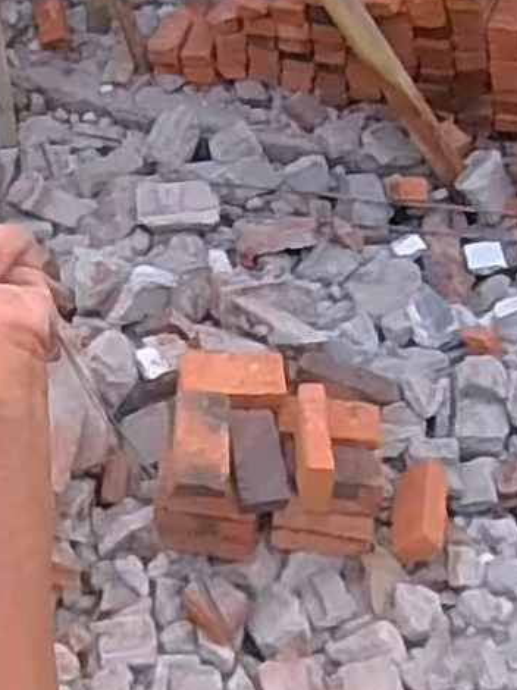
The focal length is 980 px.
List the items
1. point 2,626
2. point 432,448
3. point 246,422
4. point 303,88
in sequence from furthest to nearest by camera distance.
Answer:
point 303,88
point 432,448
point 246,422
point 2,626

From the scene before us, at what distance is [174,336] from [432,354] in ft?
1.521

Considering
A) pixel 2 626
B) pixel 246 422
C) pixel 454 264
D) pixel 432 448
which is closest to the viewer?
pixel 2 626

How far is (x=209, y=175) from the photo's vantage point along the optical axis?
2151 mm

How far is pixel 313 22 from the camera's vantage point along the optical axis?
81.72 inches

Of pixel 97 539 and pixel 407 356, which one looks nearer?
pixel 97 539

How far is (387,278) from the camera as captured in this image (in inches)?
78.18

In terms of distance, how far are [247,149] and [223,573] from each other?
1.012 m

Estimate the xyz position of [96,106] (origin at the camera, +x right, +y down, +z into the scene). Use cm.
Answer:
(-38.8, -57.0, 228.9)

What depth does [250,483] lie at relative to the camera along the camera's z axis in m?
1.398

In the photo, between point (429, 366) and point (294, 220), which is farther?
point (294, 220)

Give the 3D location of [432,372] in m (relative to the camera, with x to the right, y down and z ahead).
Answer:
(0.306, 0.046, 1.766)

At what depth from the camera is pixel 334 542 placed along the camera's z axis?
1.553 m

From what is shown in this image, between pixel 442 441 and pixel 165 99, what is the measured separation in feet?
3.551

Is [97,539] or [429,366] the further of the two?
[429,366]

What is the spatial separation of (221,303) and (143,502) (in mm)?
403

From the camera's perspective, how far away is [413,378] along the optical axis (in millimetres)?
1762

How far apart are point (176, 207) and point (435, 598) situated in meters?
0.970

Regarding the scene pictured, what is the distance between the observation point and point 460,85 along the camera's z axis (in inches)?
80.45

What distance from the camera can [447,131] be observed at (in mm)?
2110

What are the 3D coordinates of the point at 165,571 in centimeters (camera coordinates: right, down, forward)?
(-14.3, 34.3, 153.5)

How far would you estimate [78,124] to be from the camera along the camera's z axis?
2.248 m

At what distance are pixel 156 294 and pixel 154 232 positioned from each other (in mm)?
321
